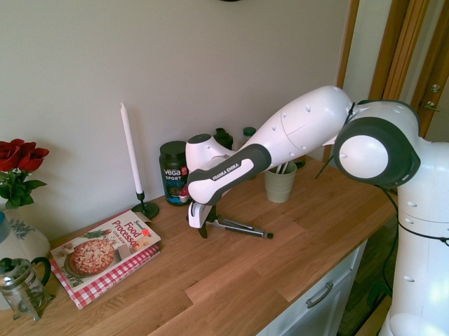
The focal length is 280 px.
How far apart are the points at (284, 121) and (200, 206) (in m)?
0.378
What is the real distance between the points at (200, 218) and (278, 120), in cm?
39.6
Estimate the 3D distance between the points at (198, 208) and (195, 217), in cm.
3.0
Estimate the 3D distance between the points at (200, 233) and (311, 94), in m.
0.576
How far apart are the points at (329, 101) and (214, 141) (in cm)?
35.3
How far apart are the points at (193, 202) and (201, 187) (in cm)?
13.6
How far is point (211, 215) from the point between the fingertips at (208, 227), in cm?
4.6
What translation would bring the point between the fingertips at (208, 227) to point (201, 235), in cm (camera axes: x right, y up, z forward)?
-2.1, -1.6, -4.3
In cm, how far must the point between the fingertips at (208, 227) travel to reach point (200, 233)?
5.6
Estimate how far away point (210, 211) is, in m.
0.975
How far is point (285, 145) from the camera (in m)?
0.556
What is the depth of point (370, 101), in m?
0.532
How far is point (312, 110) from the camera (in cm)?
50.2
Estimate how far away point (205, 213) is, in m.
0.852
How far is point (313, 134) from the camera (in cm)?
51.7
